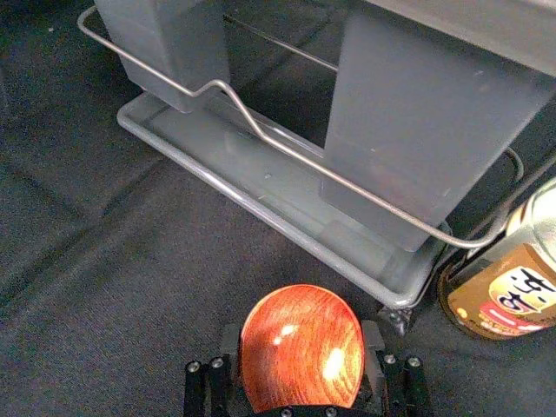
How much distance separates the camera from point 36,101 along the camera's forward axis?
0.272 meters

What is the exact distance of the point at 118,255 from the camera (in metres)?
0.211

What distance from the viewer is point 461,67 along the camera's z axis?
0.291ft

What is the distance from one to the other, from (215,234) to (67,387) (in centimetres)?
11.2

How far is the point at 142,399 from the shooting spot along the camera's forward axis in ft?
0.573

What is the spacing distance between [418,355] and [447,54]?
159 mm

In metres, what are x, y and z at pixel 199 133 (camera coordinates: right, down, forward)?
(-0.058, -0.056, 0.252)

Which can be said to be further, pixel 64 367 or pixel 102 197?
pixel 102 197

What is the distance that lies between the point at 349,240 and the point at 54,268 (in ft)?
0.595

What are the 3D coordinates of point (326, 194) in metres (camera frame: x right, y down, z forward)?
(0.025, -0.008, 0.176)

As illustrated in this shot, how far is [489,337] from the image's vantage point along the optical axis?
0.178 m

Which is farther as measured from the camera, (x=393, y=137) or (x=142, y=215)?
(x=142, y=215)

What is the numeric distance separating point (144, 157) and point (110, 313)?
0.111 meters

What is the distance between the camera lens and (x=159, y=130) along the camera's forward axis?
24.7cm

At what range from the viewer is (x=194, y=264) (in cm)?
21.0

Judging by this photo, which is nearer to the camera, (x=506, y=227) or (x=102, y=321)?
(x=506, y=227)

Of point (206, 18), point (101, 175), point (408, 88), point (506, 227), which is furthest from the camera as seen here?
point (101, 175)

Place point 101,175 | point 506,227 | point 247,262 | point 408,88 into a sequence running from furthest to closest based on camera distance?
point 101,175 > point 247,262 > point 506,227 > point 408,88

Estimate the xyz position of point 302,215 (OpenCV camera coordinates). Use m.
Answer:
(0.016, 0.004, 0.223)

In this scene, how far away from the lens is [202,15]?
6.66 inches

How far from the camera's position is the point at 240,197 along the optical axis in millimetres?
210

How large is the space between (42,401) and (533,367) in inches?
10.23

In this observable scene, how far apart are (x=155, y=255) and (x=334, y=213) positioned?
0.381ft
